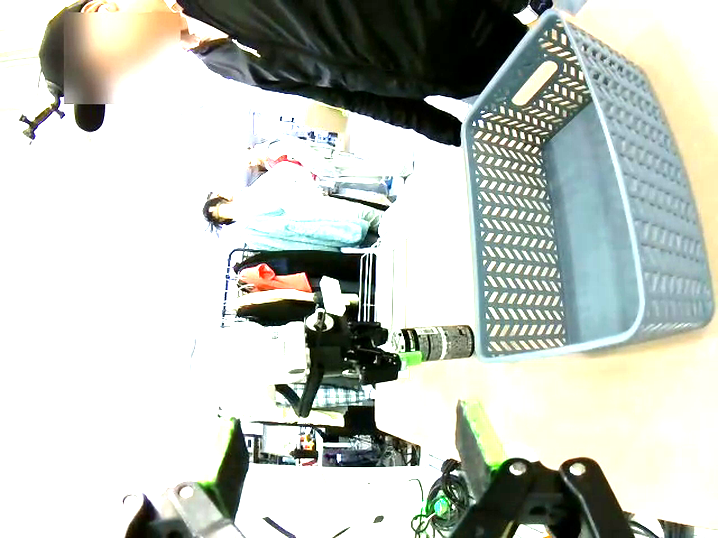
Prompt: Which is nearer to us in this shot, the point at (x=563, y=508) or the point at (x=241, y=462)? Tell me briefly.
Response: The point at (x=563, y=508) is in front.

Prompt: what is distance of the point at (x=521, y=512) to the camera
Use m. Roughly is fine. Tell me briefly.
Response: Close to 0.08 m.

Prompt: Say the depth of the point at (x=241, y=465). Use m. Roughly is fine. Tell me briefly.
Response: Around 0.12 m.

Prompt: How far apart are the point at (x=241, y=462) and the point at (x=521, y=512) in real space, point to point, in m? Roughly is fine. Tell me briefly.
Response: 0.09 m

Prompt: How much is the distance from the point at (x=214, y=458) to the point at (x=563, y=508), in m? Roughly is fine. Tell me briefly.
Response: It comes to 0.10 m.

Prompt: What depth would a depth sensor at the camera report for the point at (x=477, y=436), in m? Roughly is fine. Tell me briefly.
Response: About 0.11 m.

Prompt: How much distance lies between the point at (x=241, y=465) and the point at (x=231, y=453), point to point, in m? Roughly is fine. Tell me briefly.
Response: I'd say 0.01 m.

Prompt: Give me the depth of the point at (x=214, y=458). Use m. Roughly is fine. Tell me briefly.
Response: It's roughly 0.11 m from the lens.

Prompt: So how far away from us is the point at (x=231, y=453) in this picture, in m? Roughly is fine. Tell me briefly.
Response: The point at (x=231, y=453) sits about 0.12 m away.

